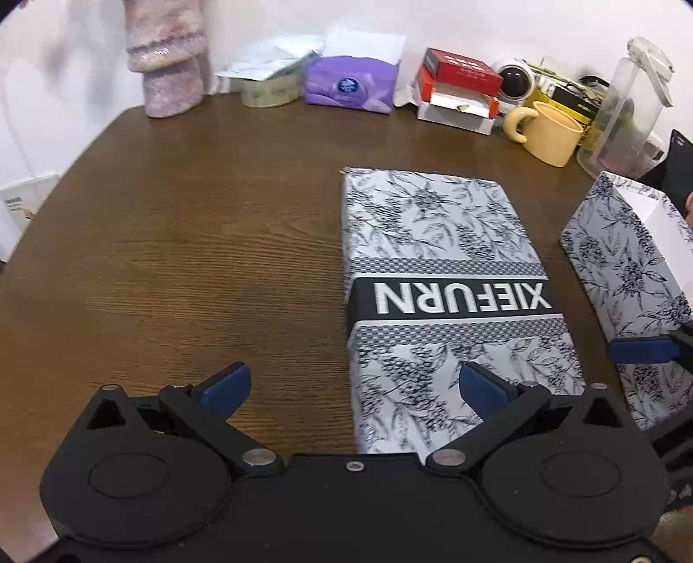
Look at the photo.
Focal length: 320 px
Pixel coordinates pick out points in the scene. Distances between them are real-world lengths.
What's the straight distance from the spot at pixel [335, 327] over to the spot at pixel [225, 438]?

17.3 cm

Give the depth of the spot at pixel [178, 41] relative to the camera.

32.8 cm

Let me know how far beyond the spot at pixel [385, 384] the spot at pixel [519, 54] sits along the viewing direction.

22.2 cm

